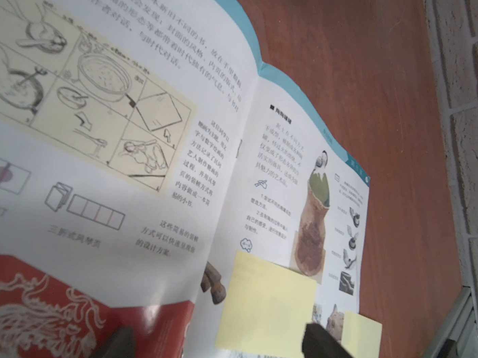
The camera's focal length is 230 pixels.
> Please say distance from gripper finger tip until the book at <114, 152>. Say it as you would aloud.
eighty-five millimetres
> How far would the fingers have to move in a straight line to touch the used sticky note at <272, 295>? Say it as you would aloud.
sixty-six millimetres
